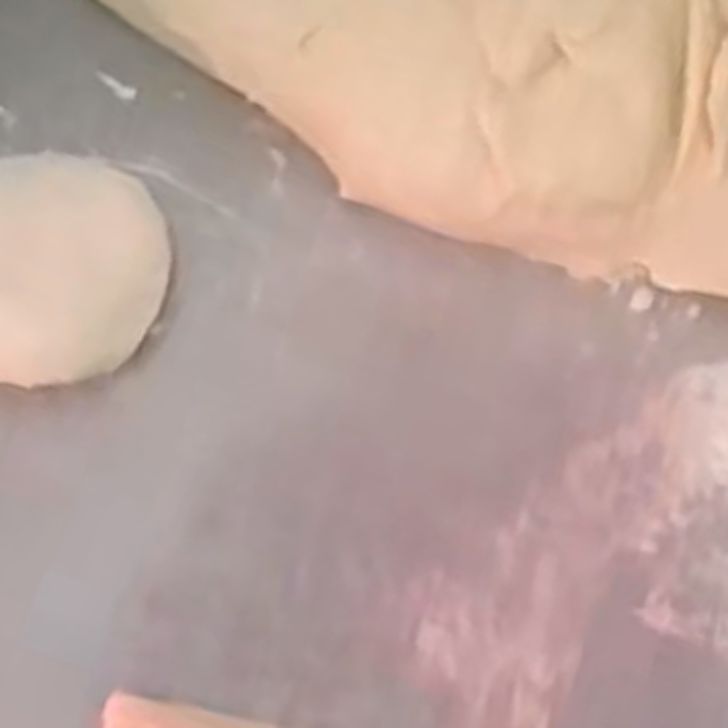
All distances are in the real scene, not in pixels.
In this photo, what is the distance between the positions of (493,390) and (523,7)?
0.154 m

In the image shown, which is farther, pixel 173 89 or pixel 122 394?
pixel 173 89

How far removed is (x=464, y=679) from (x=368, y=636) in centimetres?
3.9

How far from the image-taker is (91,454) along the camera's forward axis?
21.98 inches

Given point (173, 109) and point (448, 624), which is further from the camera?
point (173, 109)

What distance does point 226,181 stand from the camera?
60.6cm

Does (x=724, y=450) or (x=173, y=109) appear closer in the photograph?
(x=724, y=450)

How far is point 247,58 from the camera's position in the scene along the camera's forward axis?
59.0 centimetres

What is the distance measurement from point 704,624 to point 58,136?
13.36 inches

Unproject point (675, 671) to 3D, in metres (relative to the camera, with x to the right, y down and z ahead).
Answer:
(0.115, 0.114, 0.525)

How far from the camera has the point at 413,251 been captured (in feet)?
1.931

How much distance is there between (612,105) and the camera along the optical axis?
555 mm

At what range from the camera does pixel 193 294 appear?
58.2 cm

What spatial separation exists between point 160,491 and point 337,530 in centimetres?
7.1

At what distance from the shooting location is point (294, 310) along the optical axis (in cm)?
58.0

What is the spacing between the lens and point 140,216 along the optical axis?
22.10 inches

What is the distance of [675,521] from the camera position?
1.800 ft

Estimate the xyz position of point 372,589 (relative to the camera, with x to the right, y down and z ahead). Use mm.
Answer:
(3, 85, 536)

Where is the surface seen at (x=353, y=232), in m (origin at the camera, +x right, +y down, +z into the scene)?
(-0.004, -0.055, 0.594)

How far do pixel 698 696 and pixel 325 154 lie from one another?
0.859 ft
